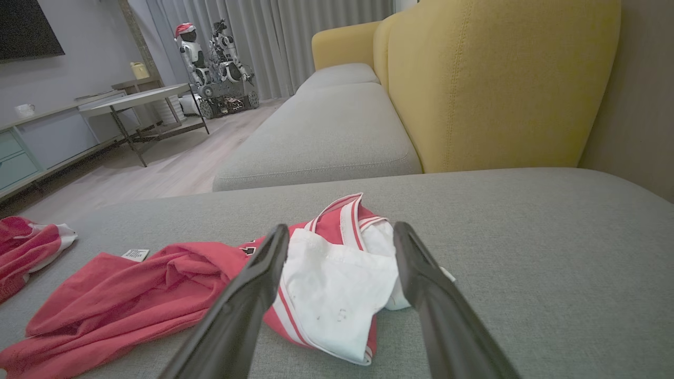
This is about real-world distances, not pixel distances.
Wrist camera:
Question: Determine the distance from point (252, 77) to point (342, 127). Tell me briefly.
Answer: About 301cm.

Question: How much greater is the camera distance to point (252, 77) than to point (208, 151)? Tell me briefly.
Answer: 121cm more distance.

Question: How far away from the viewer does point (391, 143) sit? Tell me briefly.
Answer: Around 67cm.

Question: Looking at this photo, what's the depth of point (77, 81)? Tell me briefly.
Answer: The camera is 224cm from point (77, 81).

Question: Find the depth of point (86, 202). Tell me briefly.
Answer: It's roughly 153cm from the lens.

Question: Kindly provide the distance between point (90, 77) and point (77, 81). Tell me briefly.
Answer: Roughly 15cm.

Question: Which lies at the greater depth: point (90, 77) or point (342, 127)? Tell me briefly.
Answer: The farther one is point (90, 77).

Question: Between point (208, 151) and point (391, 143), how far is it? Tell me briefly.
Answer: Straight line: 176cm.

